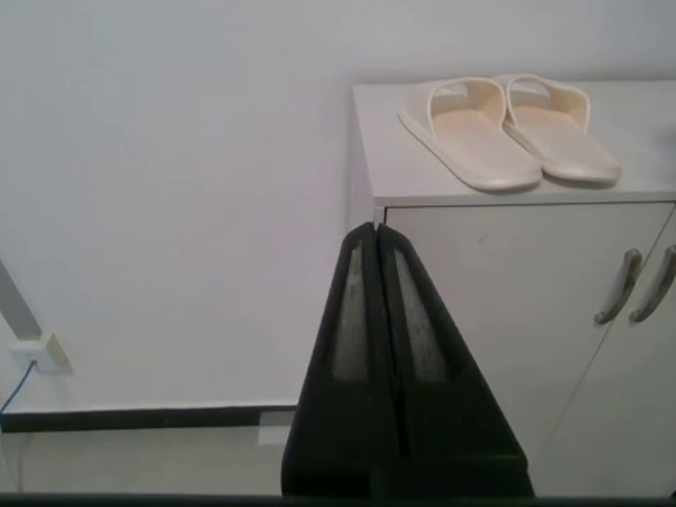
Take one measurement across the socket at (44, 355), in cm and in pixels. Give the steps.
Actual span ≈ 7.0 cm
Endpoints: (18, 364), (62, 349)
Span in the image = sqrt((62 - 18)^2 + (364 - 349)^2) = 46 px
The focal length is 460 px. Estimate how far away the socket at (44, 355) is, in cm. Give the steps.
Depth = focal length * actual span / span in the image = 460 * 7.0 / 46 = 70.0 cm
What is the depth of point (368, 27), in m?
0.464
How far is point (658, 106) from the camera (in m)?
0.457
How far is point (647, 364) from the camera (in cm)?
43.9
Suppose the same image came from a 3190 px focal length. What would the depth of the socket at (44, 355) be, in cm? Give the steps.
Depth = focal length * actual span / span in the image = 3190 * 7.0 / 46 = 485.4 cm
